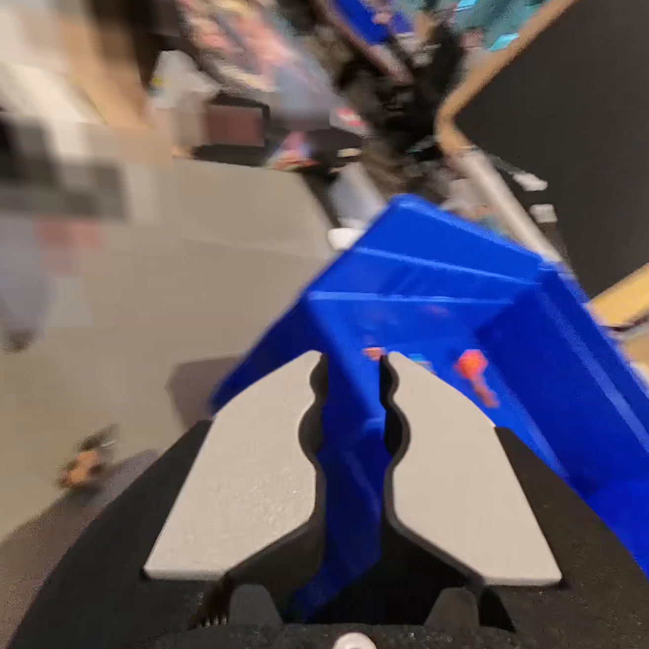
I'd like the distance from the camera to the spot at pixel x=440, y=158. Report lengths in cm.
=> roughly 415.7 cm
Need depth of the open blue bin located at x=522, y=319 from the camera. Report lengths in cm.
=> roughly 37.0 cm
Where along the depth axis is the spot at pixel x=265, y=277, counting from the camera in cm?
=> roughly 38.0 cm
